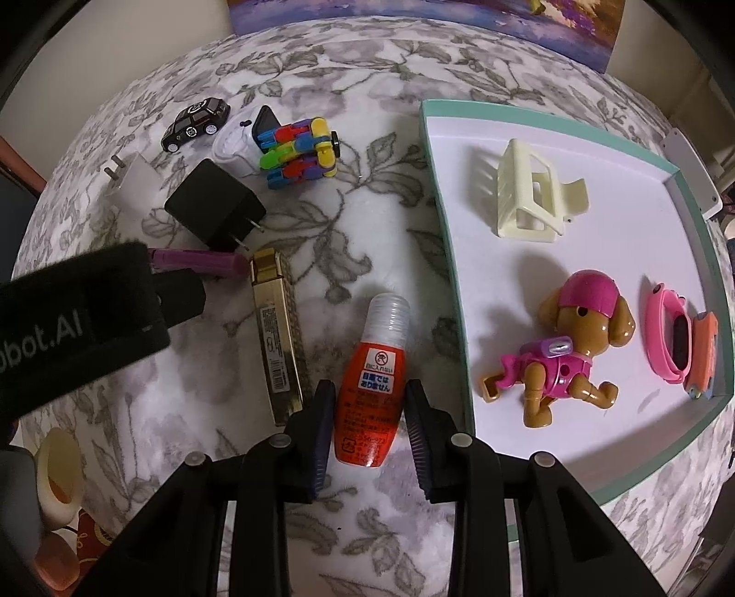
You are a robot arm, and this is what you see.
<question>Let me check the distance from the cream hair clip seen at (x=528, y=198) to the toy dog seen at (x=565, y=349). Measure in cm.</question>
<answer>Roughly 7.0 centimetres in a straight line.</answer>
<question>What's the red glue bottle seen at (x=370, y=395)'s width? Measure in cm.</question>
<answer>The red glue bottle seen at (x=370, y=395): about 2.6 centimetres.</answer>
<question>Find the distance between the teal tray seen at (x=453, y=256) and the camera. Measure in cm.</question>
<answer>Roughly 10.6 centimetres.</answer>
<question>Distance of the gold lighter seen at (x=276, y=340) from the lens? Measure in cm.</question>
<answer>11.6 centimetres or so.</answer>
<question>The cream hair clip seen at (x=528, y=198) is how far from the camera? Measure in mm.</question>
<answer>Approximately 107 millimetres.</answer>
